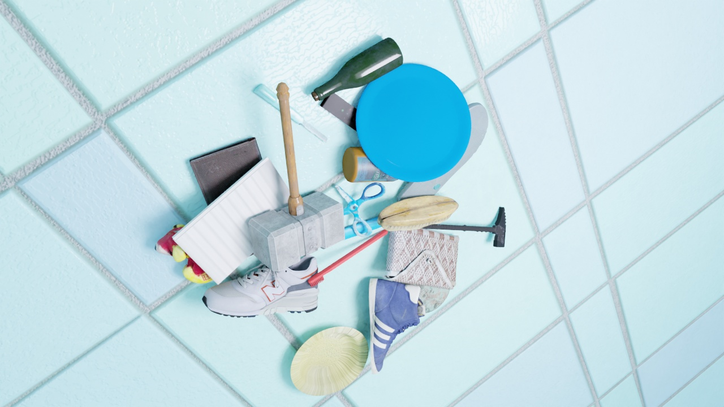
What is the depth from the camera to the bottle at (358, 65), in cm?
92.1
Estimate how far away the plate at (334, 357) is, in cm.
116.7
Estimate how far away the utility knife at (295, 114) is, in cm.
92.5
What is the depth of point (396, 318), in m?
1.11
